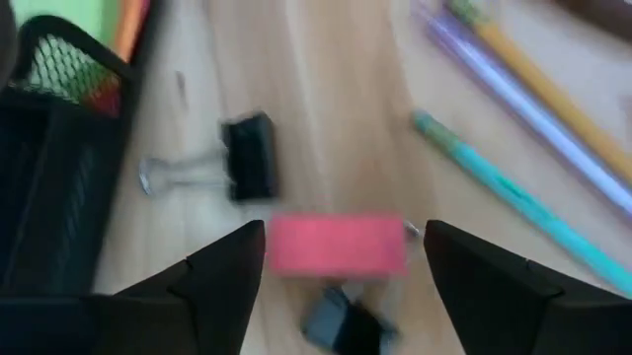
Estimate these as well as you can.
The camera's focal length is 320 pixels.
From what the wrist cam shows, up or down to be dead-on the yellow pencil @ (x=551, y=95)? Format: JSON
=> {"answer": "up"}
From what the wrist cam shows, up or down to be dead-on the teal pencil @ (x=608, y=269)? Format: JSON
=> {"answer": "down"}
Does the TCP fall short of the yellow pencil @ (x=551, y=95) after 0.07 m along its heading? Format: JSON
=> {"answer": false}
Lateral offset direction of the yellow pencil @ (x=551, y=95) relative to the TCP: left or right? Format: JSON
=> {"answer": "right"}
